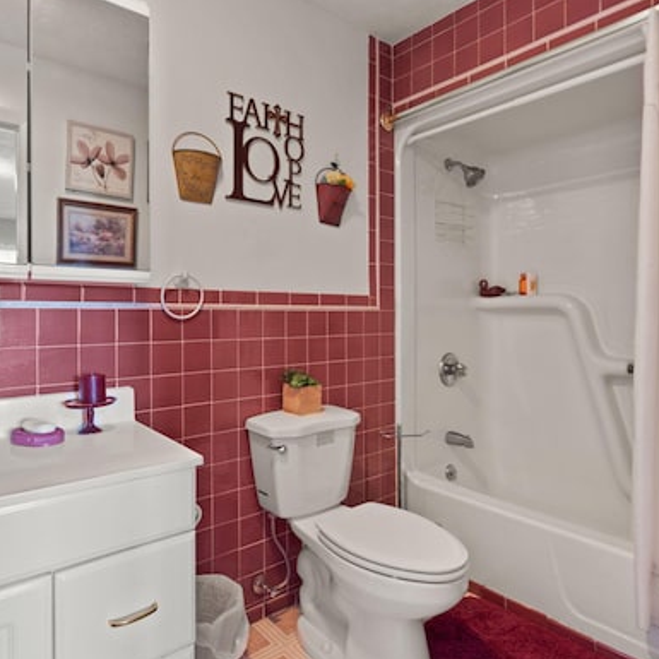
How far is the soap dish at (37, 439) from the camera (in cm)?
118.6
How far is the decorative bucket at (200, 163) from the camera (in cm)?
155.8
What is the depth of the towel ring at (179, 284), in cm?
154.7
